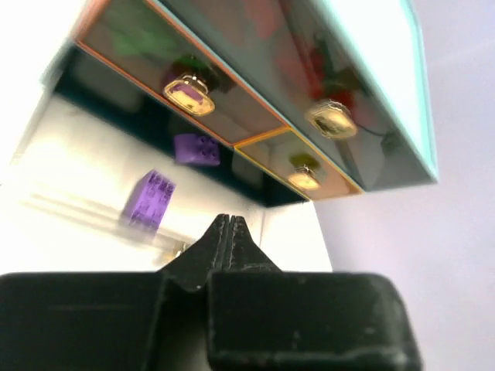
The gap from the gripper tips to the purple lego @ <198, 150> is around 23 centimetres.
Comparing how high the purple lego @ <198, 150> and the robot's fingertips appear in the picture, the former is higher.
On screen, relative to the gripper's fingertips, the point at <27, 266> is lower.
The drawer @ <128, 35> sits 15 centimetres from the gripper's fingertips.
